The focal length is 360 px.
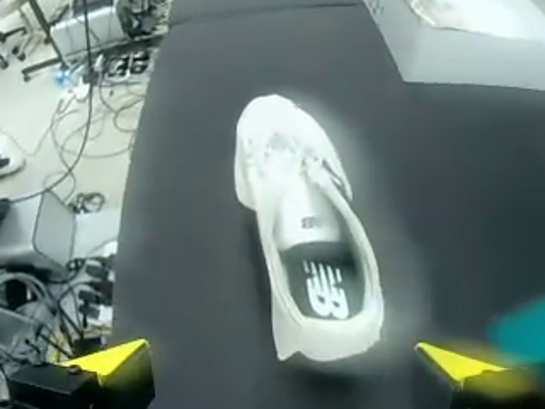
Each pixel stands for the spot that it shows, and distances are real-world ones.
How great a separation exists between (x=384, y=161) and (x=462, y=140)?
0.118 metres

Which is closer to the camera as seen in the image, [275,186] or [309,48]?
[275,186]

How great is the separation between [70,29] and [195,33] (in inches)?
62.01

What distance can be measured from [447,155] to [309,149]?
7.82 inches

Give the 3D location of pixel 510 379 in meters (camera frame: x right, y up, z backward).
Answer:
(0.057, -0.042, -0.065)

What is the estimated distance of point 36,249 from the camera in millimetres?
891

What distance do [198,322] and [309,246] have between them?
13.6cm

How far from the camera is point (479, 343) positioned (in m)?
0.287

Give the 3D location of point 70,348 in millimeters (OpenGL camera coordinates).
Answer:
(-612, -423, -897)

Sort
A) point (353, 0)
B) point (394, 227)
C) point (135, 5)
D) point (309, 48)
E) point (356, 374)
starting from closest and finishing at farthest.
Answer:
point (356, 374) → point (394, 227) → point (309, 48) → point (353, 0) → point (135, 5)

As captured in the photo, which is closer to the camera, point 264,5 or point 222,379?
point 222,379

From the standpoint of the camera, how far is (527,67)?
1.374ft

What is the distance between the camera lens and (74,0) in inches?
60.91

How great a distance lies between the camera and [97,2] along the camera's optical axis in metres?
1.540

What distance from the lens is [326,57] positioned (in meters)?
0.499

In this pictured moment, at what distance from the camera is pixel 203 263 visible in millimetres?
353

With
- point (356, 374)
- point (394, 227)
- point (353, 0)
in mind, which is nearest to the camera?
point (356, 374)

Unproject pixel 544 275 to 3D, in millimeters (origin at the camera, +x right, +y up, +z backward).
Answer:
(302, -76, -311)

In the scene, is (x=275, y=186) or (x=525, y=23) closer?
(x=275, y=186)

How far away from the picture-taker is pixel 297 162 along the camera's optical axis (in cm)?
30.4

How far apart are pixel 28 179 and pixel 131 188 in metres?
1.409

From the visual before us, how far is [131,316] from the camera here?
32.9cm

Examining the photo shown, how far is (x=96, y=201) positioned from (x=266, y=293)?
3.892 feet
